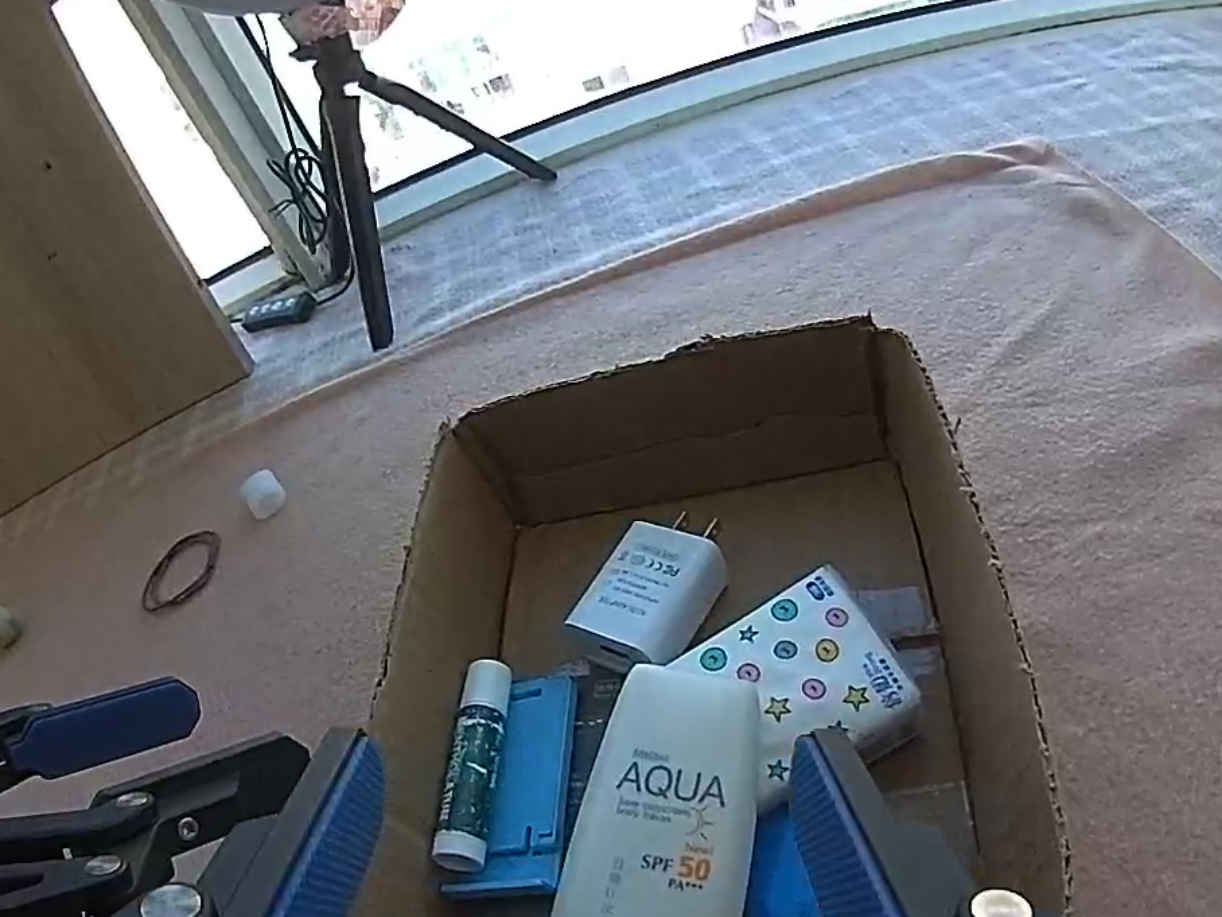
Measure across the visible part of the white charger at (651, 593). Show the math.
True span ≈ 4.8 cm
Edges: (612, 655), (689, 534)
Apparent span = √((689 − 612)² + (655 − 534)²) = 143 px
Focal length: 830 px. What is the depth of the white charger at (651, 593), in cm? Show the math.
Depth = focal length × true span / apparent span = 830 × 4.8 / 143 = 27.9 cm
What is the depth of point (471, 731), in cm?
25.4
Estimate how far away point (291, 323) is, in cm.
57.4
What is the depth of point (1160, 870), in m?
0.177
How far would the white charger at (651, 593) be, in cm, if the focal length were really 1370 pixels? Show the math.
Depth = focal length × true span / apparent span = 1370 × 4.8 / 143 = 46.0 cm
